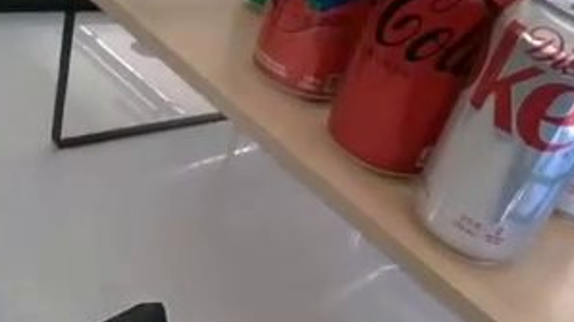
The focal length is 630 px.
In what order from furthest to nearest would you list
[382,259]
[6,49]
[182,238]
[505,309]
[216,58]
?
[6,49]
[382,259]
[182,238]
[216,58]
[505,309]

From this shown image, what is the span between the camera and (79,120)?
0.574 meters

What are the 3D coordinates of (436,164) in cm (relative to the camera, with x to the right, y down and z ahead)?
(7.3, 0.2, 30.2)

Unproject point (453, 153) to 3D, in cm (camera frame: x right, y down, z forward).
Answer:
(7.8, -0.4, 28.9)

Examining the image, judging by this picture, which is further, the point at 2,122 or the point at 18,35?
the point at 18,35

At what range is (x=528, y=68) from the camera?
0.254 metres

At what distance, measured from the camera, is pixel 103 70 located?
65.8 cm

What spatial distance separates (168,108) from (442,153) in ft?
1.271

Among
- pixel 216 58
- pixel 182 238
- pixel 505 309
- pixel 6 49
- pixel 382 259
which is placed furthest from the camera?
pixel 6 49

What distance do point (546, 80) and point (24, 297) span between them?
0.325 meters

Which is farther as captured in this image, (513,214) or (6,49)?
(6,49)

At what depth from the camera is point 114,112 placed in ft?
1.964

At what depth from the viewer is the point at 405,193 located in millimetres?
333

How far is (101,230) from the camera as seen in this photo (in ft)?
1.525

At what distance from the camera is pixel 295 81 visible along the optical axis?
0.382 meters

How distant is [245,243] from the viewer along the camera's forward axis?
1.628ft

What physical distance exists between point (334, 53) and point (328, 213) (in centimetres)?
22.2

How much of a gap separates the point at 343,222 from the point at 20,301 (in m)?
0.272

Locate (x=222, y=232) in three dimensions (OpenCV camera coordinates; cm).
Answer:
(-5.0, 5.7, 50.0)

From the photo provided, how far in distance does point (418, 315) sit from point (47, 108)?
36.6 cm

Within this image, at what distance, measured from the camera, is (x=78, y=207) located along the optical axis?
47.9 centimetres

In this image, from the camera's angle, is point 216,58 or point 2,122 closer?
point 216,58

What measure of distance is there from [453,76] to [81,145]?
1.144 ft
